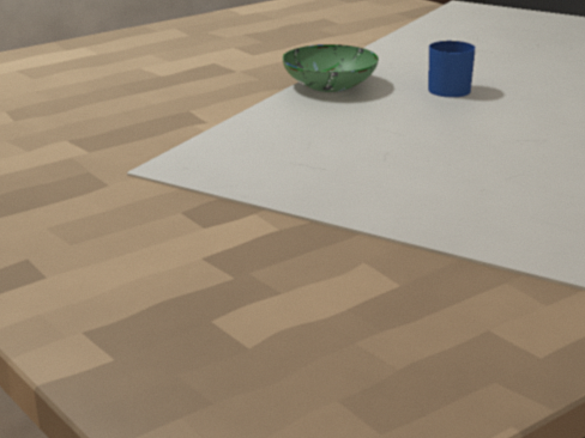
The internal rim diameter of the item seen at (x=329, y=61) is 8.9 centimeters.
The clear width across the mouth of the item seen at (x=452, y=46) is 4.1 centimeters.
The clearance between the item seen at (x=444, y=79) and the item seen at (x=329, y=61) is 4.6 centimeters.
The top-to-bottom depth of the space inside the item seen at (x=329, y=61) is 2.2 centimeters.
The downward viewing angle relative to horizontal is 25 degrees.
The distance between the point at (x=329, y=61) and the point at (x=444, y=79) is 12.6 centimeters.
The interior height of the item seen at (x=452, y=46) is 4.0 centimeters.
